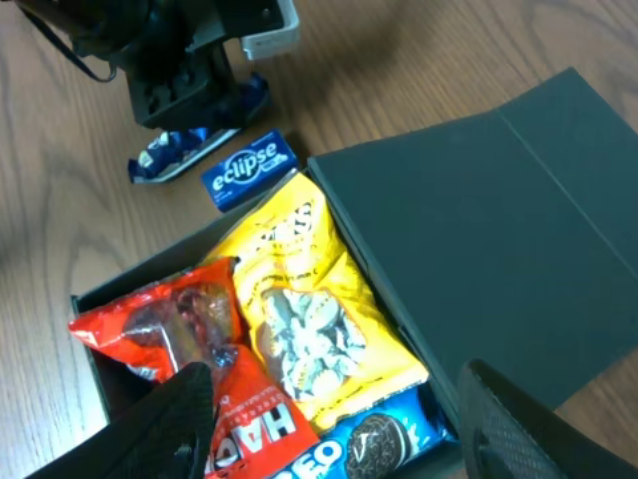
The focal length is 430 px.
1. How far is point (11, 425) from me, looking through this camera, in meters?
0.35 m, roughly.
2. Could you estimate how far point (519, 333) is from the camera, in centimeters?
26 cm.
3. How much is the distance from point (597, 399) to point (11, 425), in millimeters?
Approximately 442 mm.
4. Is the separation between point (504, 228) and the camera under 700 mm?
Yes.
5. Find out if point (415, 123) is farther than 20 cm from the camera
Yes.
